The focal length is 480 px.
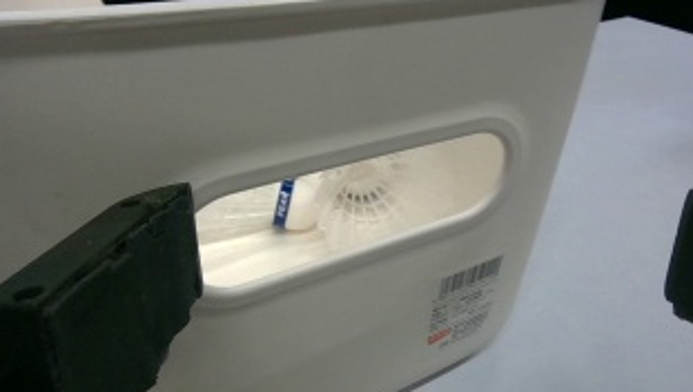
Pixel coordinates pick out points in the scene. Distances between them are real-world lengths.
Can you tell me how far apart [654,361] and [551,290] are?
51 millimetres

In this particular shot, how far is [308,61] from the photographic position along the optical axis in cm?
8.8

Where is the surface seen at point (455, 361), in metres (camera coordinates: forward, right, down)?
(0.180, 0.041, 0.063)

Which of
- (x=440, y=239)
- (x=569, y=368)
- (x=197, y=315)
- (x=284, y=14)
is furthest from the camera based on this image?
(x=569, y=368)

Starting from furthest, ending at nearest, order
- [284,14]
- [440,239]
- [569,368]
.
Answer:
[569,368] > [440,239] > [284,14]

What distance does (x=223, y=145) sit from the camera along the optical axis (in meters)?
0.091

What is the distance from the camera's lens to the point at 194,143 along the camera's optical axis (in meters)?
0.089

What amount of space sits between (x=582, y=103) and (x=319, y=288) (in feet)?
1.213

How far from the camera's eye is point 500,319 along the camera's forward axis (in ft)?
0.596

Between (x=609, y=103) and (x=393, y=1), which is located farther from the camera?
(x=609, y=103)

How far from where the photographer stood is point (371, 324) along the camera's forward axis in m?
0.141

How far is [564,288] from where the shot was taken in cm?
22.5

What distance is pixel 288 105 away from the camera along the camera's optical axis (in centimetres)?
9.2

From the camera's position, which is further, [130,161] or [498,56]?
[498,56]

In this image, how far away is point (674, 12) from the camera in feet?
3.554

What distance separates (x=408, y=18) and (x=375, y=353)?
10.1cm

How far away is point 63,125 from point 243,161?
0.030 metres

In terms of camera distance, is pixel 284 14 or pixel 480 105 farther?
pixel 480 105

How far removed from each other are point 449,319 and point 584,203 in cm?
17.0

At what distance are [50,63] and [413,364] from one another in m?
0.137

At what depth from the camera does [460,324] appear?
6.47 inches

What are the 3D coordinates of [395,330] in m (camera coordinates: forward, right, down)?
(0.148, 0.015, 0.041)

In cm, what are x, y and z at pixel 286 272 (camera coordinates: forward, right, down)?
(11.6, -1.4, 1.8)
